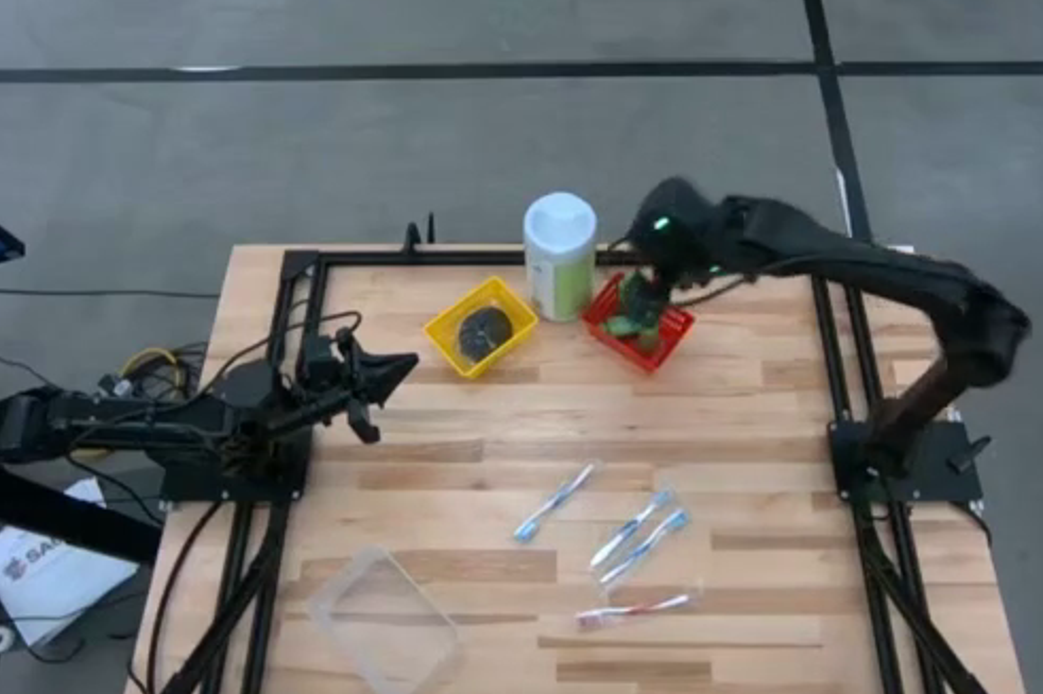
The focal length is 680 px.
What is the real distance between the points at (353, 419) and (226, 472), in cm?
27.0
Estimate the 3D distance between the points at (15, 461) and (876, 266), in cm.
101.5
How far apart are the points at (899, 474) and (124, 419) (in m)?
1.007
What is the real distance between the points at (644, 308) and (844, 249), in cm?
24.6
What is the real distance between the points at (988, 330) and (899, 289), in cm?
10.2
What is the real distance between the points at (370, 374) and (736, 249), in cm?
46.6
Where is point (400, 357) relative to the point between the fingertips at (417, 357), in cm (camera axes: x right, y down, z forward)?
-2.1, 0.0, -0.6
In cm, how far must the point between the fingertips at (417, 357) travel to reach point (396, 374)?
3.5
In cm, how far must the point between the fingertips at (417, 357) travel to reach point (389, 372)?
4.2
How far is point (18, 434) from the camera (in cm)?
80.8
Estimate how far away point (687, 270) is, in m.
0.818
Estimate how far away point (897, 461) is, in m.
0.912
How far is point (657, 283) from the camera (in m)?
0.864
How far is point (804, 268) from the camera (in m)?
0.714
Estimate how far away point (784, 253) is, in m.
0.695
